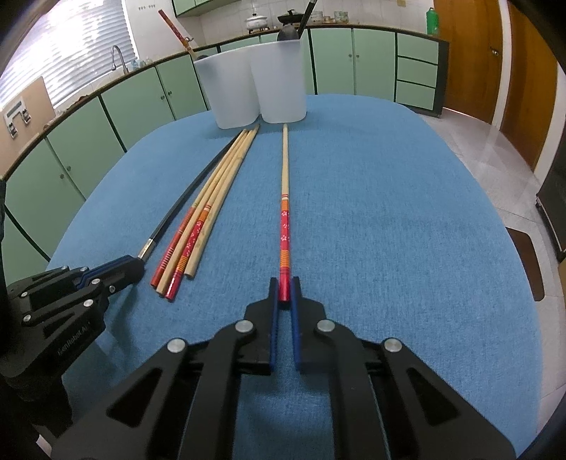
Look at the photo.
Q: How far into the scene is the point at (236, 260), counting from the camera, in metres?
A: I'd say 0.146 metres.
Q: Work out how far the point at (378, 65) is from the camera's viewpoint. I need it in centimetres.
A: The camera is 126.9 centimetres from the point at (378, 65).
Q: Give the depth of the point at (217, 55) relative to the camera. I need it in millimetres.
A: Maybe 202 millimetres.
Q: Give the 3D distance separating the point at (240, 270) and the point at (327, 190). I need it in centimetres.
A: Close to 9.6 centimetres.
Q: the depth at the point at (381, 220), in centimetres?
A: Close to 14.9 centimetres.
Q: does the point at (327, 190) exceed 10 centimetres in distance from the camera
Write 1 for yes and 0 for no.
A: 1
